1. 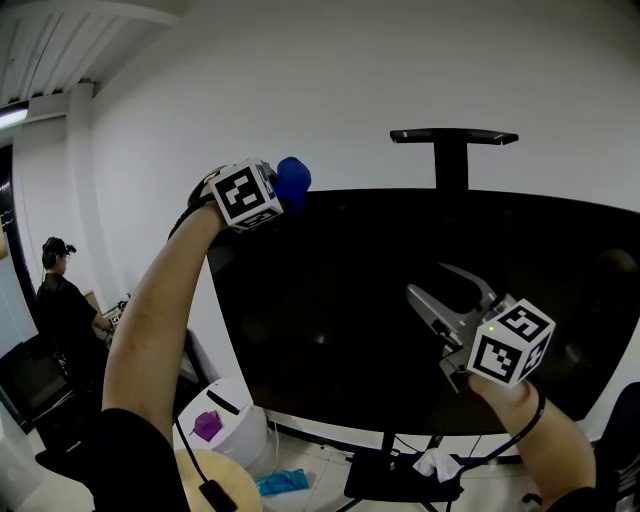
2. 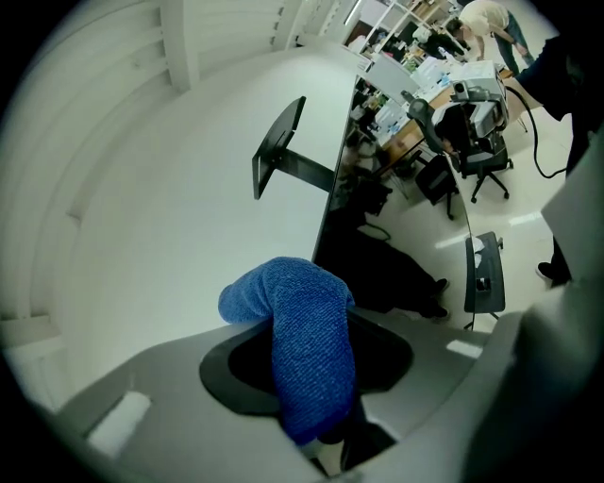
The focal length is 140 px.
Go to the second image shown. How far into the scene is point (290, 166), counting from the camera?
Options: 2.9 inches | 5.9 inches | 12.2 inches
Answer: 12.2 inches
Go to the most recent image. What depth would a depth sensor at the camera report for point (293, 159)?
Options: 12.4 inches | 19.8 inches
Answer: 12.4 inches
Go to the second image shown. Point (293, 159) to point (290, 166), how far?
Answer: 0.9 inches.
